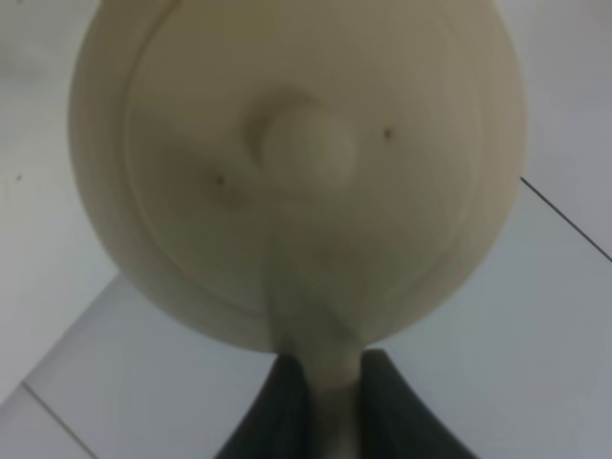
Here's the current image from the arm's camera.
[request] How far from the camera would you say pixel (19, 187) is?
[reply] 24.0 centimetres
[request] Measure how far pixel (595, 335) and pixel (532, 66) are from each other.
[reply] 21.8 centimetres
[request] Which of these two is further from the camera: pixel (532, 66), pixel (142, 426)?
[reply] pixel (142, 426)
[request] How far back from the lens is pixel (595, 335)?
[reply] 46.7 centimetres
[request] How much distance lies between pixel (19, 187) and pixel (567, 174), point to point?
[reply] 37.5 centimetres
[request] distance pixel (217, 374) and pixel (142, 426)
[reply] 8.0 centimetres
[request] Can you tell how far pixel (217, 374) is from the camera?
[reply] 49.2 centimetres
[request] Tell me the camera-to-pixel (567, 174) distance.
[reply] 44.0 centimetres
